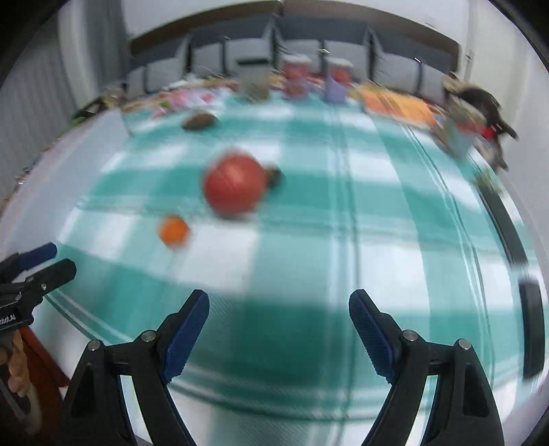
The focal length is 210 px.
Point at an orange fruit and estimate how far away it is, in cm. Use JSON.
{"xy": [174, 230], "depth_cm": 19.5}
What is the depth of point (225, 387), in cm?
13.0
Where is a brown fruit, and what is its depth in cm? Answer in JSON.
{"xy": [199, 120], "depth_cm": 34.7}
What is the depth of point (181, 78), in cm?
102.9
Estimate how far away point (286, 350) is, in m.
0.148
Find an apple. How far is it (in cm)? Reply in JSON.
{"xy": [234, 186], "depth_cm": 18.7}
